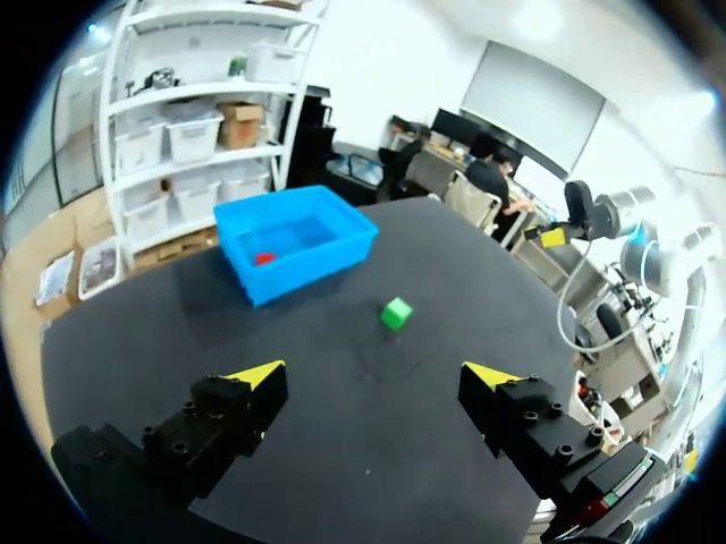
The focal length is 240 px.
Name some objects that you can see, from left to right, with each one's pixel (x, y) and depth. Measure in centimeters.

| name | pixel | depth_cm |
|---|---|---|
| clear plastic storage box | [195, 193] | 101.0 |
| brown cardboard box | [239, 127] | 94.9 |
| clear plastic storage box | [250, 178] | 124.0 |
| blue plastic bin | [276, 244] | 38.9 |
| green cube | [397, 312] | 33.3 |
| black computer monitor | [455, 127] | 250.1 |
| office chair | [480, 207] | 165.2 |

